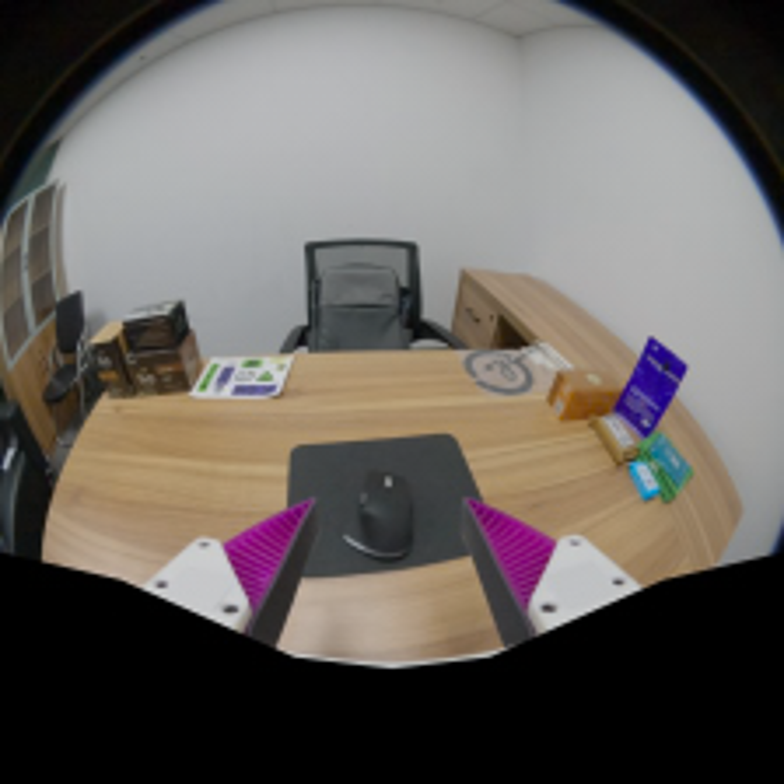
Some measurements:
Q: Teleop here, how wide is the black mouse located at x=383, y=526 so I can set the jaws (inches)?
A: 2.4 in, roughly.
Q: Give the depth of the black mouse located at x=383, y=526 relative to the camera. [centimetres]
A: Depth: 32.2 cm.
